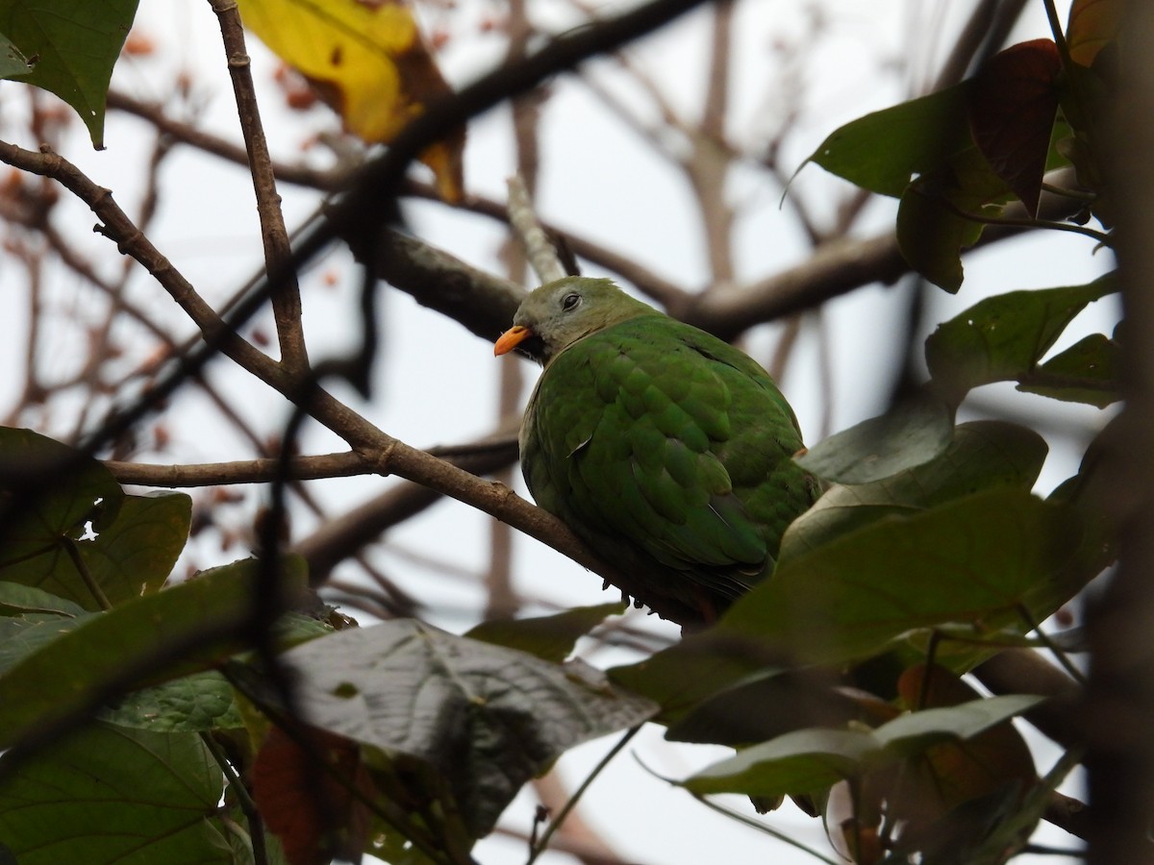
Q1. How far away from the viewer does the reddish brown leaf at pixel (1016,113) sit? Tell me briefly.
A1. It's 76.0 cm away.

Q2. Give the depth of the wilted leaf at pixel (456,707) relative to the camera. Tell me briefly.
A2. Looks like 62.4 cm.

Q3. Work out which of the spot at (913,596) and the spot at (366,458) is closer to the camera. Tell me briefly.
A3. Looks like the spot at (913,596).

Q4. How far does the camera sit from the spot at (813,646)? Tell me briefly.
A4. 62.2 cm or so.

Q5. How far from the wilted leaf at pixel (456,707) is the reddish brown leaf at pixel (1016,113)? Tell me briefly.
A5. That's roughly 33.4 cm.

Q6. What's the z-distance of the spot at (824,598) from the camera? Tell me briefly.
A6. It's 61.1 cm away.

